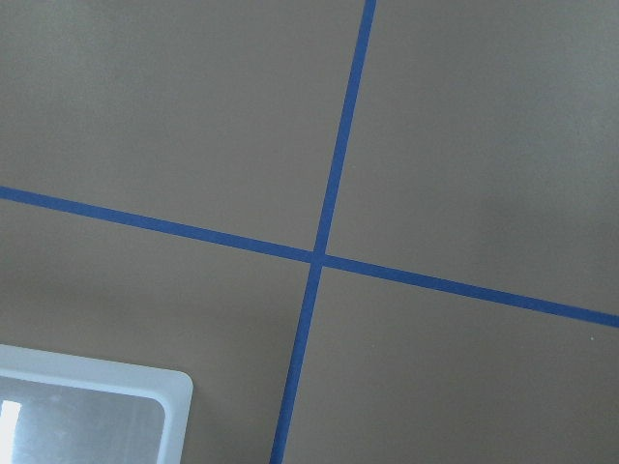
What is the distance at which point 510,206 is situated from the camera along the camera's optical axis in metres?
0.39

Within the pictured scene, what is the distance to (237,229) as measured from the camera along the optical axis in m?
0.38

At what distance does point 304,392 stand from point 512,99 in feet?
1.02

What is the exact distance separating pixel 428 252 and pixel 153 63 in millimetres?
286

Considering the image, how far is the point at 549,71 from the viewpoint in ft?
1.31

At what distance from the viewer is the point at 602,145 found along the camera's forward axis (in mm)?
395

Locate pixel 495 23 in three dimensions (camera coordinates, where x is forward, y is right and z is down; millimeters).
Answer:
(403, 167, -189)

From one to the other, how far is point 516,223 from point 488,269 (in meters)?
0.05

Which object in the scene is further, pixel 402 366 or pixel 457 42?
pixel 457 42

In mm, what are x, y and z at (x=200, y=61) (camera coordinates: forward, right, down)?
(389, -94, -150)

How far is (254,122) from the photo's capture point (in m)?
0.39

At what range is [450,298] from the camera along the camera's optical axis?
0.38m

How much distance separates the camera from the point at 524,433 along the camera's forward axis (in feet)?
1.21

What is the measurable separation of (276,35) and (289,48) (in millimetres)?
17

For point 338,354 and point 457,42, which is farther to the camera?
point 457,42

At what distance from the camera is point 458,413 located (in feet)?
1.20

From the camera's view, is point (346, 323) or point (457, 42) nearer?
point (346, 323)

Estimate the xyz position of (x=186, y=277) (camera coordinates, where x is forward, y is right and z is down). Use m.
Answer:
(0.370, -0.102, 0.036)

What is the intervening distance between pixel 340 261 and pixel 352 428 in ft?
0.44

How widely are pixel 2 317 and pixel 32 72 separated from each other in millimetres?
206

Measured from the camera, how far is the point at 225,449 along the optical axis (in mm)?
357
